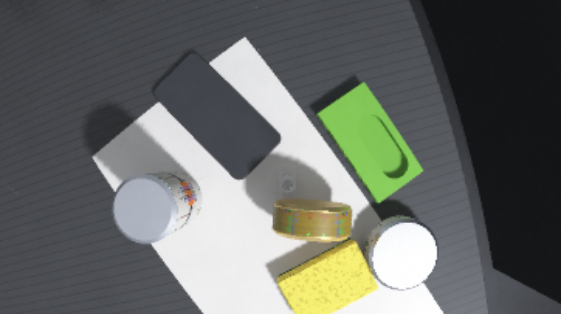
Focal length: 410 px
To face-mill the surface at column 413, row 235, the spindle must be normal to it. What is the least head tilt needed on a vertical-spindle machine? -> approx. 0 deg
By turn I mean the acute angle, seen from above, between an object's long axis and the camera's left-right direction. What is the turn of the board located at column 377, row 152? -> approx. 55 deg
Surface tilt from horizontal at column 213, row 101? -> approx. 0 deg
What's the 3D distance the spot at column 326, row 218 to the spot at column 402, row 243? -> approx. 11 cm
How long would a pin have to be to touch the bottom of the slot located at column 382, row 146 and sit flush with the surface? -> approx. 1 cm
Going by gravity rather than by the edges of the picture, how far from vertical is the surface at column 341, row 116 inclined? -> approx. 90 deg
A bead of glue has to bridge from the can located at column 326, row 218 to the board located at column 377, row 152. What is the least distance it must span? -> approx. 3 cm
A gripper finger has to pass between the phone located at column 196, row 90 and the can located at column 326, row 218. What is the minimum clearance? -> approx. 5 cm
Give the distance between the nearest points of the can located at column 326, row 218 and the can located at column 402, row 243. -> approx. 3 cm
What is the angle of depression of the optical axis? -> approx. 89 deg
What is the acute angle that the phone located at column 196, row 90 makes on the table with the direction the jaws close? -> approx. 47 deg
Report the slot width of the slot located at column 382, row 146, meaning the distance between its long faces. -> approx. 3 cm
